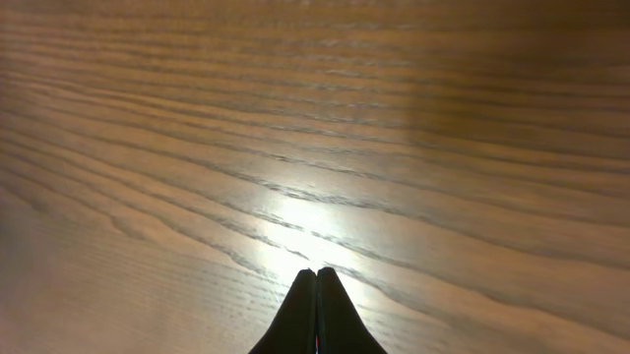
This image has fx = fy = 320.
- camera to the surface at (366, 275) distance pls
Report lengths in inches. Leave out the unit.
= 6.1
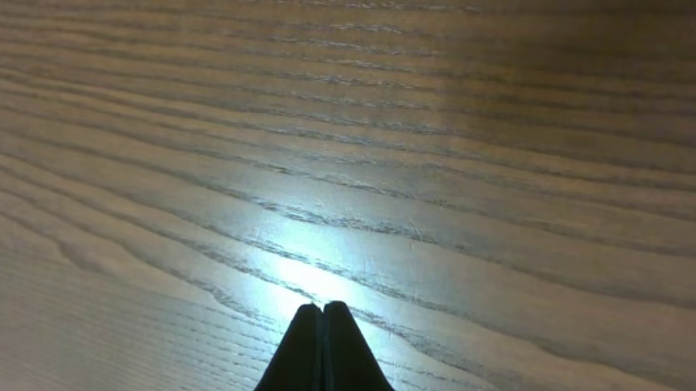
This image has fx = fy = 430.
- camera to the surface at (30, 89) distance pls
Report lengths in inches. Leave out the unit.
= 7.2
